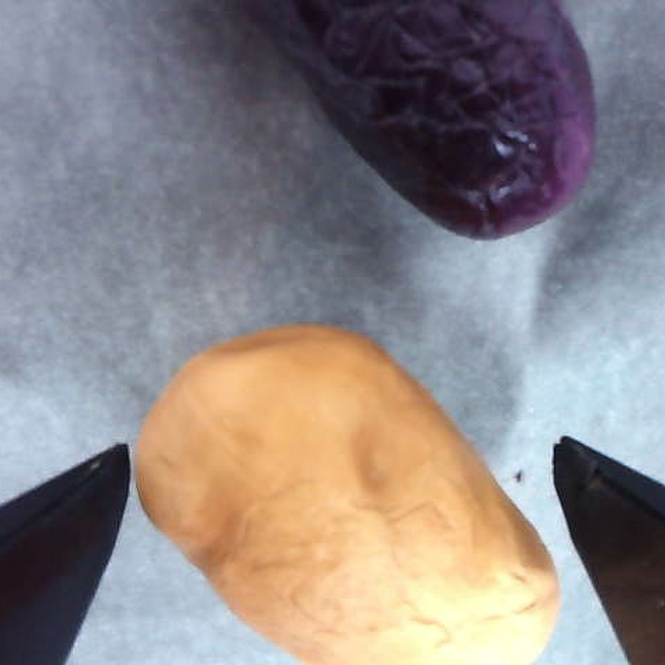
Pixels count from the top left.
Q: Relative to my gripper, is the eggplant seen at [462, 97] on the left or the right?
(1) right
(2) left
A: 1
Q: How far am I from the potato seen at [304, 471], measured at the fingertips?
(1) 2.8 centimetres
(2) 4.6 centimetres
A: 1
